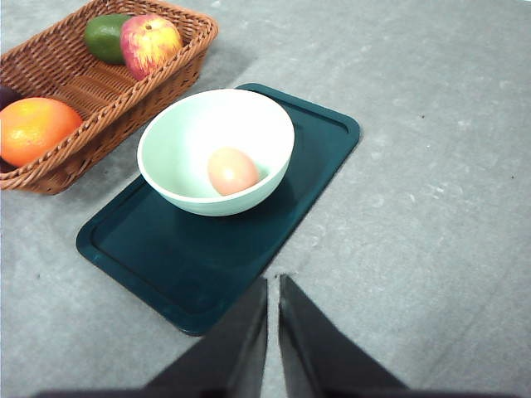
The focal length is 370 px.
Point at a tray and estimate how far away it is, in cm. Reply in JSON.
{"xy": [187, 263], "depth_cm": 31.8}
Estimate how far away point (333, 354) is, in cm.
7.8
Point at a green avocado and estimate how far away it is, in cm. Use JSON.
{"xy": [104, 28], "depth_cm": 44.6}
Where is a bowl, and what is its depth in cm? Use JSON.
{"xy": [205, 122], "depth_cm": 36.6}
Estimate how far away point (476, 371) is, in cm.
25.7
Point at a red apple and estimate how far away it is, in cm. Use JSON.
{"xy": [150, 39], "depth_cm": 39.8}
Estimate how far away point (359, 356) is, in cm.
7.7
